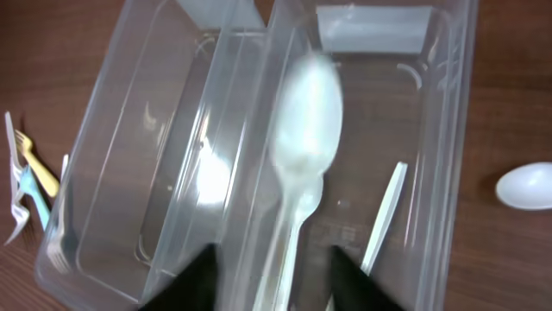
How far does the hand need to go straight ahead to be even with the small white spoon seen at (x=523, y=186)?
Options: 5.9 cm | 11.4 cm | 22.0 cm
11.4 cm
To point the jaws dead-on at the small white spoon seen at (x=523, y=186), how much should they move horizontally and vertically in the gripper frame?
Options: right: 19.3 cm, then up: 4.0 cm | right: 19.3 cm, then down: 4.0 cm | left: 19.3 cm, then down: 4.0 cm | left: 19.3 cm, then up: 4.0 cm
right: 19.3 cm, then down: 4.0 cm
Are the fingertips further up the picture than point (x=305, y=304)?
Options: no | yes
yes
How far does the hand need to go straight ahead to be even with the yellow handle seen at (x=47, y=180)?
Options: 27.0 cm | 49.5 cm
27.0 cm
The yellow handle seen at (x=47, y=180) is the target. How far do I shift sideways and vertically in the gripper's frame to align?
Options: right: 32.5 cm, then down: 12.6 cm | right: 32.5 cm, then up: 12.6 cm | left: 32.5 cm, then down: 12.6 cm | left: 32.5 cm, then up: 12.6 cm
left: 32.5 cm, then down: 12.6 cm
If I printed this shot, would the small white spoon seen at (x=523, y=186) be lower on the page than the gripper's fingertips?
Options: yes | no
no
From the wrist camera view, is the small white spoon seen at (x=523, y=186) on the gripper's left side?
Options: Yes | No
No
